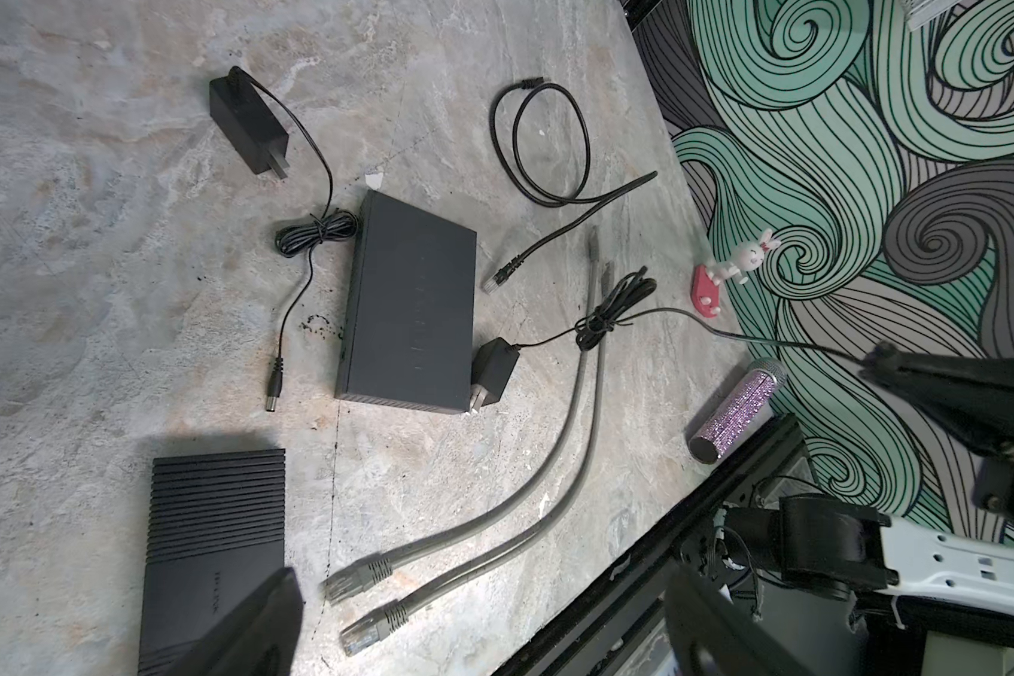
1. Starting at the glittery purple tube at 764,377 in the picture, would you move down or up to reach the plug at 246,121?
up
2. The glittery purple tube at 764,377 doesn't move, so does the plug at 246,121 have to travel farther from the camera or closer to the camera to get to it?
farther
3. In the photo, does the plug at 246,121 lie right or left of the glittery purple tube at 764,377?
left
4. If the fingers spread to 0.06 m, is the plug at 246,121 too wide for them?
no
